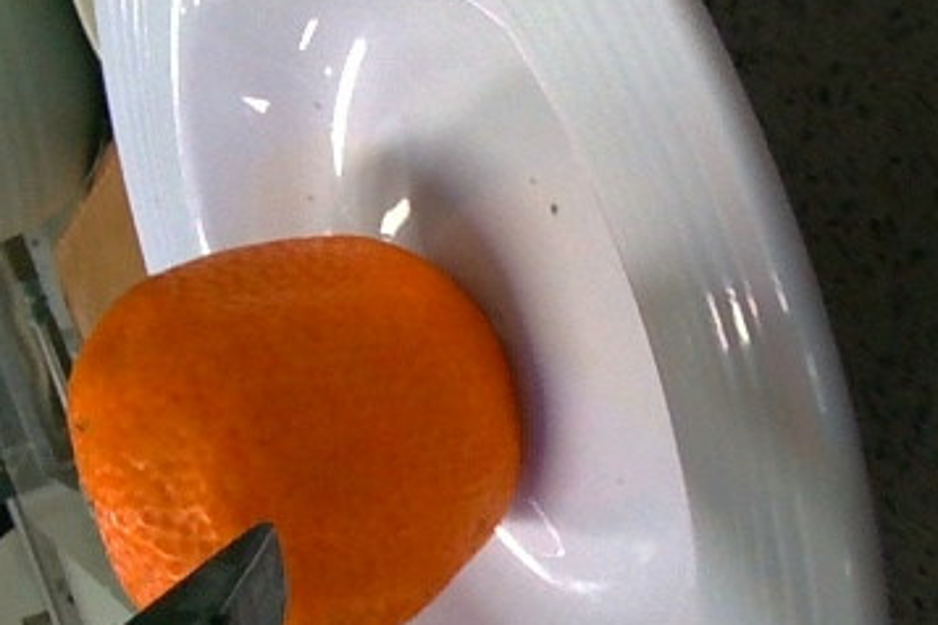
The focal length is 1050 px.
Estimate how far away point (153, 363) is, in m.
0.152
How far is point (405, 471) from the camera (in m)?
0.160
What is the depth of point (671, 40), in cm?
8.3
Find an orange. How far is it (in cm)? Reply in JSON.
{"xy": [311, 387], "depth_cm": 15.4}
